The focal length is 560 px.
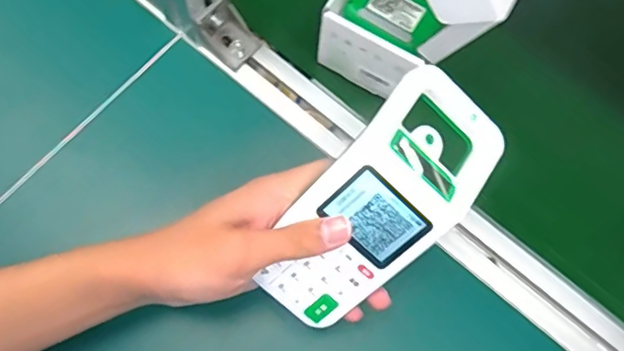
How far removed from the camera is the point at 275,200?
335 millimetres

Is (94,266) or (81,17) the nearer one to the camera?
(94,266)

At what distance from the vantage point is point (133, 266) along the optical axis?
0.324 meters

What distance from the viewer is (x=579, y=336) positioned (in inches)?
17.42

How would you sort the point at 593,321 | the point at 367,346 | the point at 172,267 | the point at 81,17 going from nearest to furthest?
1. the point at 172,267
2. the point at 593,321
3. the point at 367,346
4. the point at 81,17

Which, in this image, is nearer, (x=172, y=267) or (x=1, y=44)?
(x=172, y=267)

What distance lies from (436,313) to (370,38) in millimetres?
248

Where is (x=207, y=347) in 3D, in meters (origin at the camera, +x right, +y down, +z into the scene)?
(-0.086, 0.142, 0.465)

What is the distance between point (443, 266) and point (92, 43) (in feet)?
2.908

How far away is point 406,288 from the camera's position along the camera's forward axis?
1.633ft

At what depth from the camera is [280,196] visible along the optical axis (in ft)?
1.102

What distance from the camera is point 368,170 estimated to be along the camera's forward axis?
0.316 m

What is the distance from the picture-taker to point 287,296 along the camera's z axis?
1.157ft

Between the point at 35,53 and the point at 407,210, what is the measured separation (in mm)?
1058

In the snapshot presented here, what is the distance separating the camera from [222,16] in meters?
0.463

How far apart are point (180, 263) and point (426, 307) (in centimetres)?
26.1

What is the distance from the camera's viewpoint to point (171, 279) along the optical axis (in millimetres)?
317

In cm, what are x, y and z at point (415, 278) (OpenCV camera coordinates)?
(9.1, 9.1, 49.8)

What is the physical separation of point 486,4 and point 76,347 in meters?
0.368

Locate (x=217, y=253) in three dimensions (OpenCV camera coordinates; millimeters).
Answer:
(-52, 43, 312)

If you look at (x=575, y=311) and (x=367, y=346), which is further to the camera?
(x=367, y=346)

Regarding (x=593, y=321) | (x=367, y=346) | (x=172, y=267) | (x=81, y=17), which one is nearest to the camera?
(x=172, y=267)
